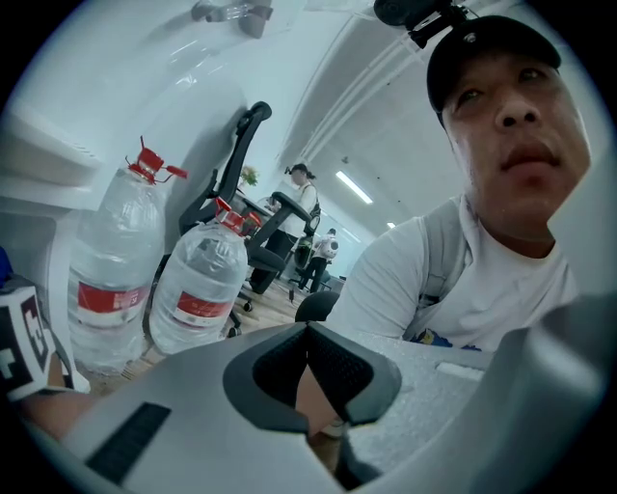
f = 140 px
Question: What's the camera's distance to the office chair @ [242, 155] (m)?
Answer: 0.54 m

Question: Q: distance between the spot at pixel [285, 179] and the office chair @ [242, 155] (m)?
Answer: 3.12 m

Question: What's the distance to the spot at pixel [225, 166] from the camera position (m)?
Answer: 0.92 m

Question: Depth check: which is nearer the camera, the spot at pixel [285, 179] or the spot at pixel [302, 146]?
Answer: the spot at pixel [302, 146]

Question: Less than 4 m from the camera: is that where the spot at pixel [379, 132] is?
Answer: yes

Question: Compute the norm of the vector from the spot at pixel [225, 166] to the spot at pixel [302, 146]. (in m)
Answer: 2.32 m

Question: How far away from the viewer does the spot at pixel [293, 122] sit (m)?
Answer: 1.80 m

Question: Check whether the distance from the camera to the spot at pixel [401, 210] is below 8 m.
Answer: yes

